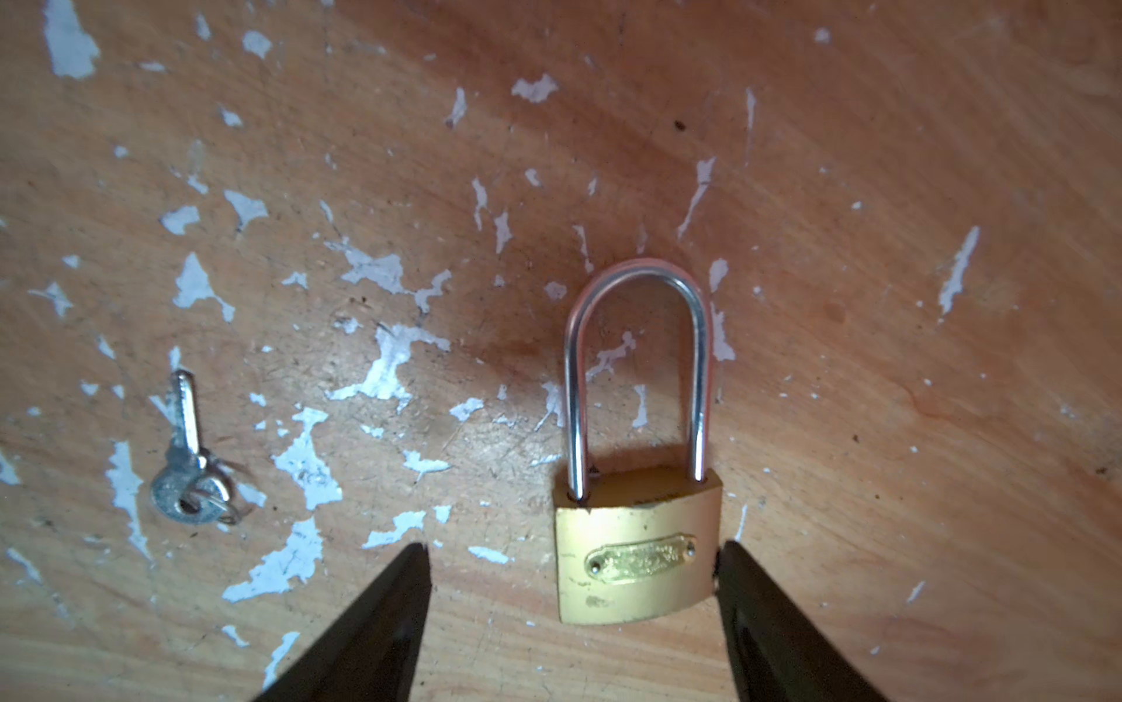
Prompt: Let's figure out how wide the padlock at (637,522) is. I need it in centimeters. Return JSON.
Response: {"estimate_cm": 4.7}

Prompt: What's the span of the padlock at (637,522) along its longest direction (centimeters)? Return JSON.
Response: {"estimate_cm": 11.4}

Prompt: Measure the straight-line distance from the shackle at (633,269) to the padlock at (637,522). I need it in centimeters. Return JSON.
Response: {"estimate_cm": 7.4}

